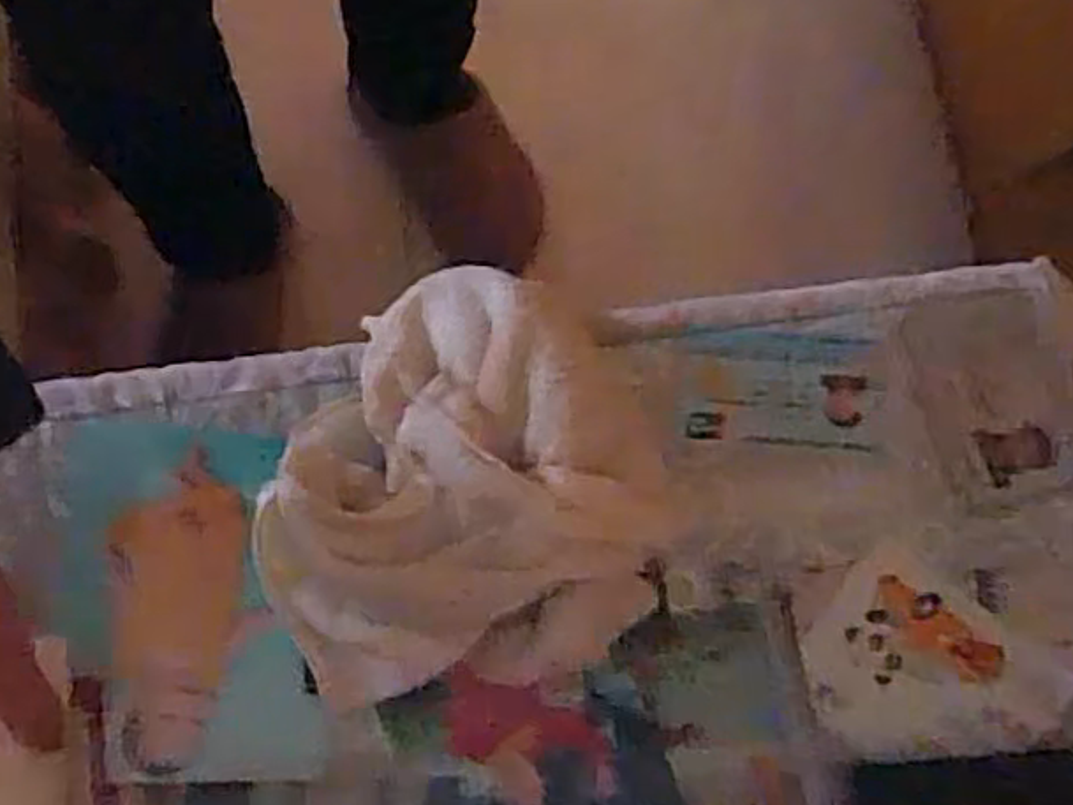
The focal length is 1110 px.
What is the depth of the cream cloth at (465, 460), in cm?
43.3
